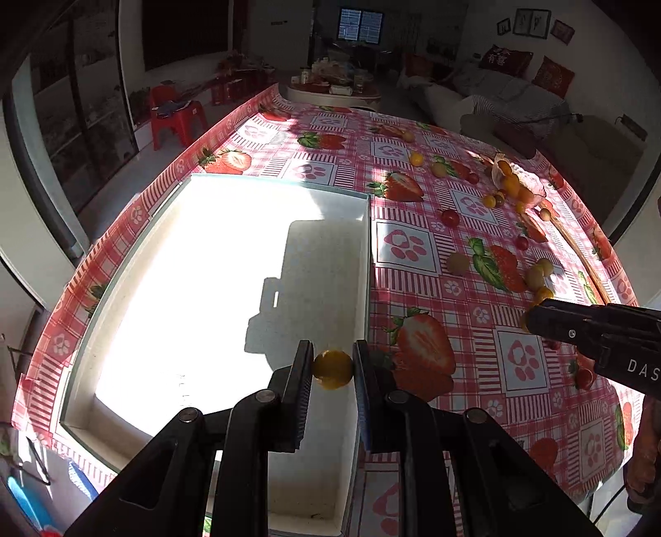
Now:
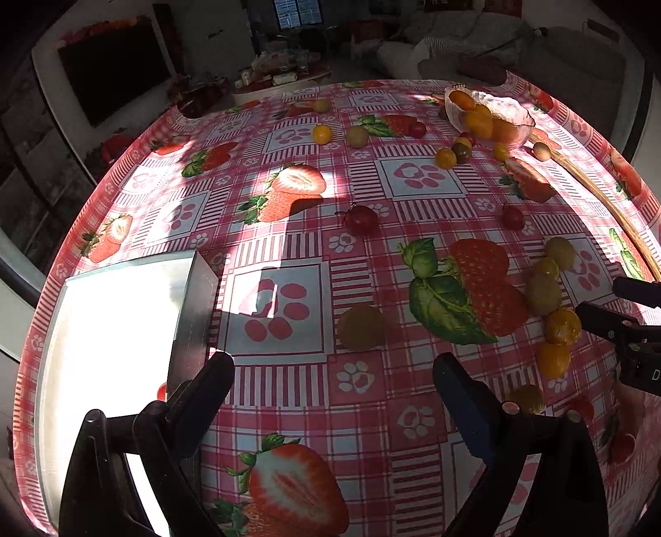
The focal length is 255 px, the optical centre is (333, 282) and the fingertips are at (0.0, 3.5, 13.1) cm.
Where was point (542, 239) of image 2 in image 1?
[535, 259]
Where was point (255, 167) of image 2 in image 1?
[369, 163]
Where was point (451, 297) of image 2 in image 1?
[491, 267]
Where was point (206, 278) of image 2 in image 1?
[368, 215]
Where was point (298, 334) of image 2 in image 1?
[422, 261]
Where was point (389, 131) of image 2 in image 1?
[454, 173]
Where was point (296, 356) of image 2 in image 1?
[422, 271]
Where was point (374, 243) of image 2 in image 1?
[454, 232]
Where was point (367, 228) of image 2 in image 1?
[452, 224]
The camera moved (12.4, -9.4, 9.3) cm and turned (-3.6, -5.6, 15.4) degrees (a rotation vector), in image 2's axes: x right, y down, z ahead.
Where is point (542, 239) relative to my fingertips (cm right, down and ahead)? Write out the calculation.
Same point in image 1: (535, 259)
Lens distortion: too large to triangulate
Estimated depth ≈ 15.6 cm
Right of the camera ≈ 17.3 cm
Down from the camera ≈ -3.5 cm
Offset = (right, down, depth) - fingertips = (17.3, -3.5, 15.6) - (0.0, 3.5, 13.1) = (17.3, -7.0, 2.5) cm
Between the fingers? no
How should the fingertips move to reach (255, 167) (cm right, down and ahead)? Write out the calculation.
Same point in image 1: (369, 163)
Lens distortion: too large to triangulate
Estimated depth ≈ 25.6 cm
Right of the camera ≈ -8.7 cm
Down from the camera ≈ -12.8 cm
Offset = (right, down, depth) - fingertips = (-8.7, -12.8, 25.6) - (0.0, 3.5, 13.1) = (-8.7, -16.3, 12.5) cm
Between the fingers? no
